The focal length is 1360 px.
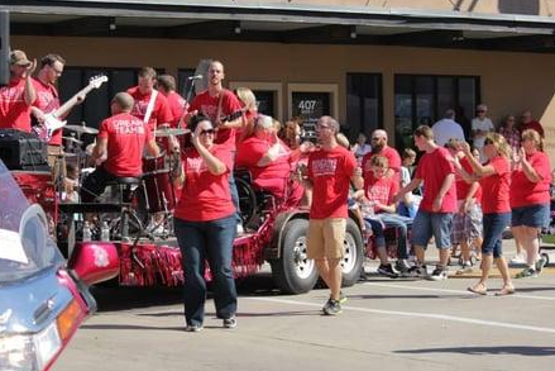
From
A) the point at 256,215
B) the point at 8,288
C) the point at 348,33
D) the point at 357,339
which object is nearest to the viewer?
the point at 8,288

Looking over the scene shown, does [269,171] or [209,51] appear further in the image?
[209,51]

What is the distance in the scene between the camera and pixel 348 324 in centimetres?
1294

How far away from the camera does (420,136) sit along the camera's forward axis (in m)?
16.8

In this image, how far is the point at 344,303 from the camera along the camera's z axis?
47.6ft

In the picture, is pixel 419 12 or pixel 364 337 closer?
pixel 364 337

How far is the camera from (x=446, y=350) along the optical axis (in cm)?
1148

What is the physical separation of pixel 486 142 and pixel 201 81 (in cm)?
339

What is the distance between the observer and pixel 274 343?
11.8 meters

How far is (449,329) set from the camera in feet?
41.5

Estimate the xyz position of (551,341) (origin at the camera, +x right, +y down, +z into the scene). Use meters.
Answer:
(2.41, 1.36, 11.97)

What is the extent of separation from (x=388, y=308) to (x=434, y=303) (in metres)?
0.68

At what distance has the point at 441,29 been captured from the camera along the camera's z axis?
82.9ft

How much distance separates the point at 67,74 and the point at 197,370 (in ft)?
44.7

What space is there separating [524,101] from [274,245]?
1563 cm

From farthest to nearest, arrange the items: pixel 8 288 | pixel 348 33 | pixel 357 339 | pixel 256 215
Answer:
pixel 348 33, pixel 256 215, pixel 357 339, pixel 8 288

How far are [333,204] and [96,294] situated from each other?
3743 millimetres

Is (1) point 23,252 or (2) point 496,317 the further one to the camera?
(2) point 496,317

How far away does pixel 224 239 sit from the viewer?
12472mm

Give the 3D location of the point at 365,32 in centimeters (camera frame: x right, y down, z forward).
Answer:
(167, -289, 2576)

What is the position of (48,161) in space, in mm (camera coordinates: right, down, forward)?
(-2215, -233, 13159)

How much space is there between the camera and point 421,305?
14389mm

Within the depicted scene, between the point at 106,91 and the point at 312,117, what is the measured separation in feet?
14.2
